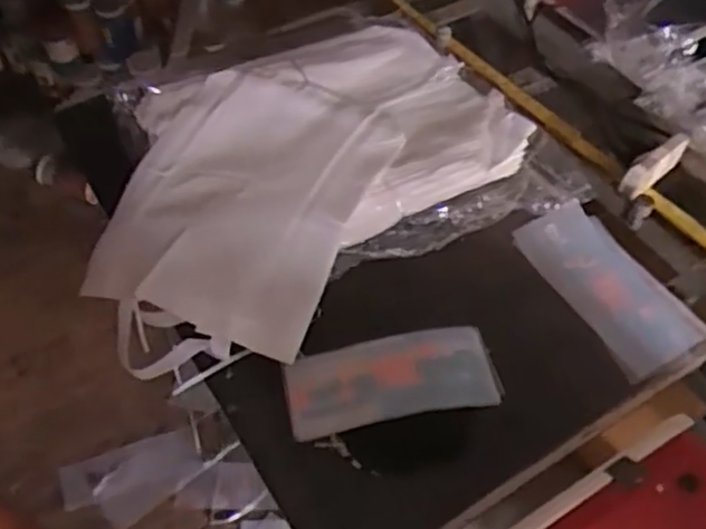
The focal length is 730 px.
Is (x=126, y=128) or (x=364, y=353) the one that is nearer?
(x=364, y=353)

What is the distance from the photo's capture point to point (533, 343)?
2.954 feet

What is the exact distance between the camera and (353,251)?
3.027ft

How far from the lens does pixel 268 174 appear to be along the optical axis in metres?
0.926

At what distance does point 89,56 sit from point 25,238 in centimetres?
53.8

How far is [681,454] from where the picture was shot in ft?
2.086

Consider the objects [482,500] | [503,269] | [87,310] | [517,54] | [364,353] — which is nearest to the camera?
[482,500]

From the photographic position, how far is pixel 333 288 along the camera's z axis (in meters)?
0.915

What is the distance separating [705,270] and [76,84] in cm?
175.8

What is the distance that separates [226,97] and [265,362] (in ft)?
1.379

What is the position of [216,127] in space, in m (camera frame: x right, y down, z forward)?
(-0.194, -0.194, 1.039)

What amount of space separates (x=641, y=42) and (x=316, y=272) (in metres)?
0.768

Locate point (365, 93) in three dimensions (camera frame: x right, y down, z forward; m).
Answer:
(0.019, -0.253, 1.078)

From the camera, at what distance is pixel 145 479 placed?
1.611m

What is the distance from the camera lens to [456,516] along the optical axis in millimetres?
757

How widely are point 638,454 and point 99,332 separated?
4.324 feet

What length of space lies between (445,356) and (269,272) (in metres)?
0.231

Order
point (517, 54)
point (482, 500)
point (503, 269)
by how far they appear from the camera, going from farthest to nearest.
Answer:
point (517, 54) > point (503, 269) > point (482, 500)

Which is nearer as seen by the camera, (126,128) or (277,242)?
(277,242)

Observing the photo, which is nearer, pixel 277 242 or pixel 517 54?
pixel 277 242

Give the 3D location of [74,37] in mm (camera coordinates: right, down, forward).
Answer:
(-762, -622, 2001)

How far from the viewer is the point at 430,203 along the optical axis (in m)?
0.971

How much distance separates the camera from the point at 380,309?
91.2 centimetres
